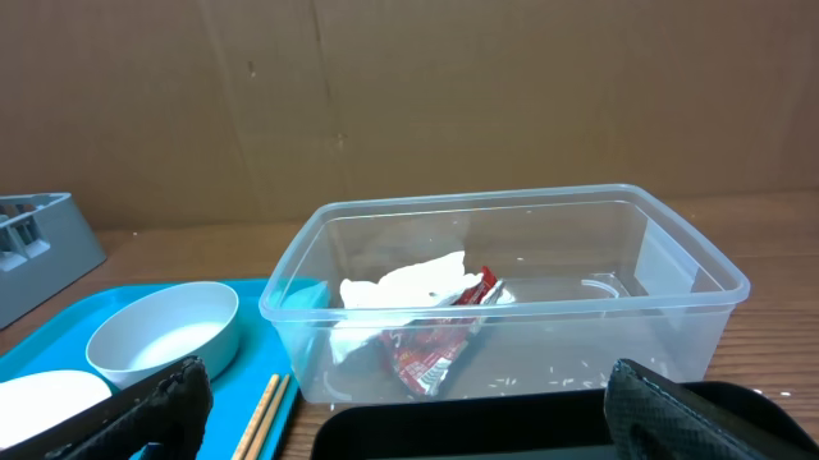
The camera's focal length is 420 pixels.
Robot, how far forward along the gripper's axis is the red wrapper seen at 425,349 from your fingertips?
Around 15.4 cm.

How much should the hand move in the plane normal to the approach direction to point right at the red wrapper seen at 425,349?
1.3 cm right, 12.4 cm down.

